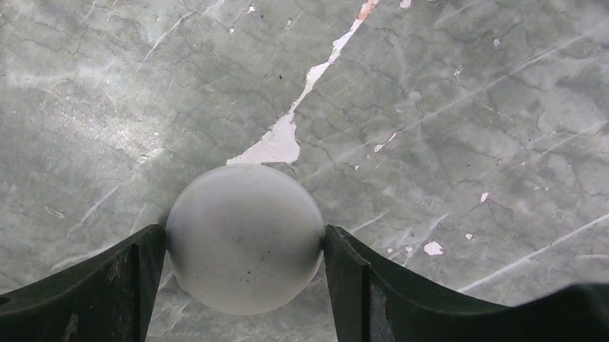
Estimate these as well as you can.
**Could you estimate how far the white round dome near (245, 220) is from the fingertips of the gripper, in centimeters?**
1.2cm

